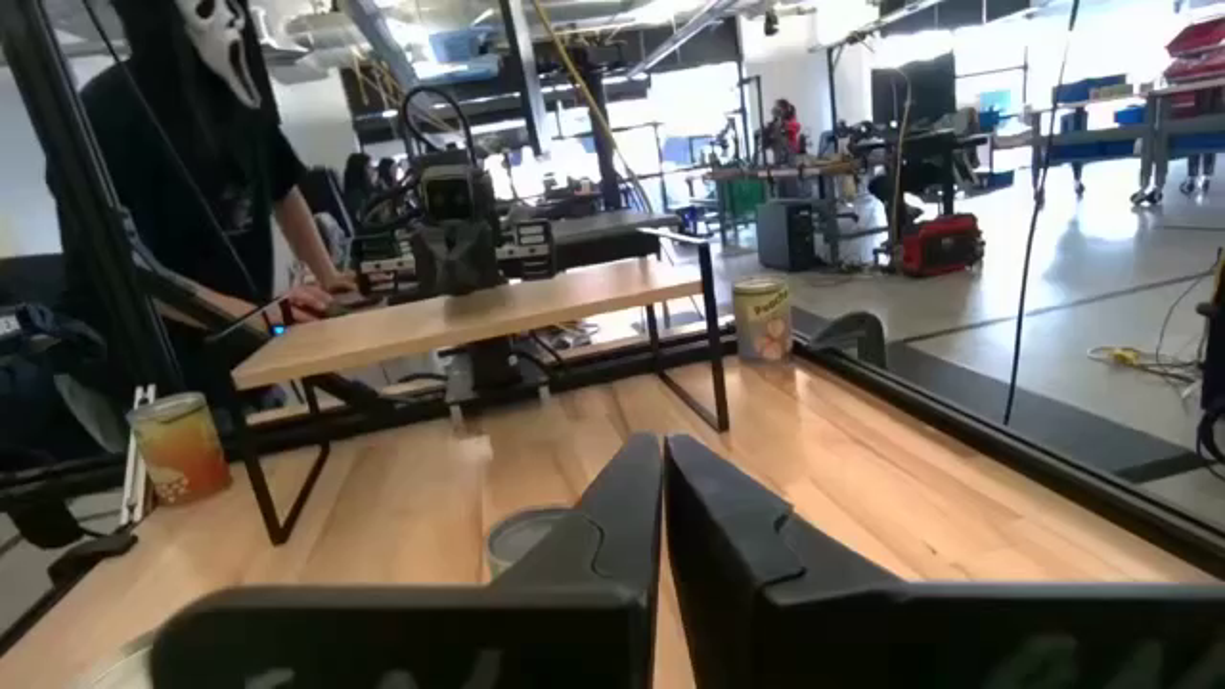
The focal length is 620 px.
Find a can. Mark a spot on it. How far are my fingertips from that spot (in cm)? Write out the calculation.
Where the fingertips would meet: pixel (668, 454), depth ≈ 10.9 cm
Can: pixel (758, 293), depth ≈ 71.7 cm
Ahead = object depth - fingertip depth = 71.7 - 10.9 = 60.8 cm
Right of the fingertips ≈ 16.3 cm
Down from the fingertips ≈ -8.2 cm
Straight-line distance = √(ahead² + right² + down²) = √(60.8² + 16.3² + (-8.2)²) = 63.5 cm
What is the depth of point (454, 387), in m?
0.751
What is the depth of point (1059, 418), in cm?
223.8
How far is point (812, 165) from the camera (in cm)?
469.4
